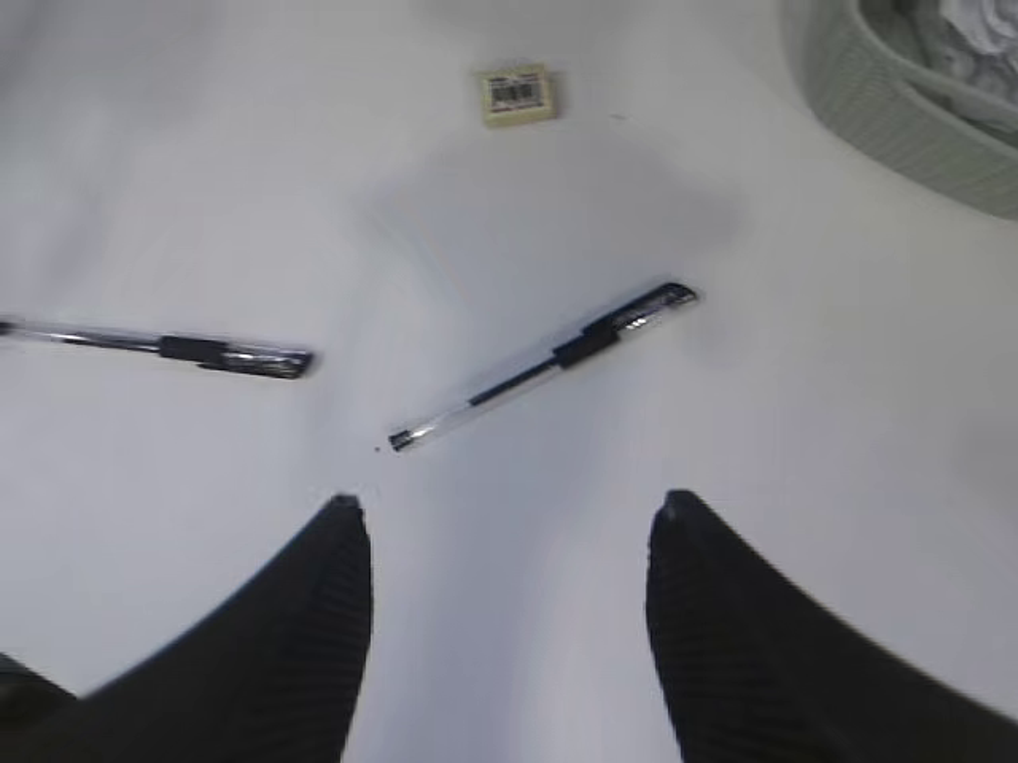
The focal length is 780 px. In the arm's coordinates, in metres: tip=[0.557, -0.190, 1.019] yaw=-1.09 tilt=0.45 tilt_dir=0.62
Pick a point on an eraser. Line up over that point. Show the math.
Eraser: pixel (520, 91)
Where the gripper would land: (529, 419)
Offset right in the picture ~ -0.003 m
Offset up in the picture ~ 0.149 m
Picture right, in the arm's axes = (cos(yaw), sin(yaw)) = (cos(-1.09), sin(-1.09)) = (0.462, -0.887)
Picture up, in the arm's axes = (-sin(yaw), cos(yaw)) = (0.887, 0.462)
Move = offset right * picture right + offset up * picture up = -0.003 * (0.462, -0.887) + 0.149 * (0.887, 0.462) = (0.131, 0.071) m
New position = tip + move = (0.557, -0.190) + (0.131, 0.071) = (0.688, -0.119) m
Length of the move = sqrt(0.131**2 + 0.071**2) = 0.149 m
Lined up before the move (within 0.02 m)? 0.149 >= 0.02, so no
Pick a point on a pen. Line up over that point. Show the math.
Pen: pixel (543, 367)
Where the gripper would land: (529, 419)
Offset right in the picture ~ 0.007 m
Offset up in the picture ~ 0.024 m
Picture right, in the arm's axes = (cos(yaw), sin(yaw)) = (cos(-1.09), sin(-1.09)) = (0.462, -0.887)
Picture up, in the arm's axes = (-sin(yaw), cos(yaw)) = (0.887, 0.462)
Move = offset right * picture right + offset up * picture up = 0.007 * (0.462, -0.887) + 0.024 * (0.887, 0.462) = (0.025, 0.005) m
New position = tip + move = (0.557, -0.190) + (0.025, 0.005) = (0.582, -0.185) m
Length of the move = sqrt(0.025**2 + 0.005**2) = 0.025 m
Lined up before the move (within 0.02 m)? 0.025 >= 0.02, so no
